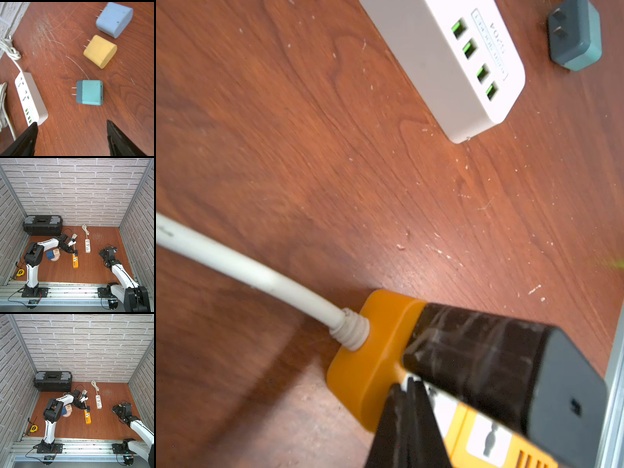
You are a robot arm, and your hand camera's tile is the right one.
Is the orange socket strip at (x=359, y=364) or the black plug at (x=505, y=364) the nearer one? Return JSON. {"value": "black plug"}
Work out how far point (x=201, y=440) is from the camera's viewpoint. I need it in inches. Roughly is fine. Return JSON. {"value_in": 4}
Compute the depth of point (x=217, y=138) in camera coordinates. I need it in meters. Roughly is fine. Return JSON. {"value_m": 0.10}
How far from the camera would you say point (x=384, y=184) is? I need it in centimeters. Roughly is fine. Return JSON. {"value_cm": 13}
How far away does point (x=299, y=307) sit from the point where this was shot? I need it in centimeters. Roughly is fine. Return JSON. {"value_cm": 10}
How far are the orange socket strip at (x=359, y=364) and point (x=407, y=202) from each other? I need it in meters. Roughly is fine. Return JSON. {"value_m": 0.07}
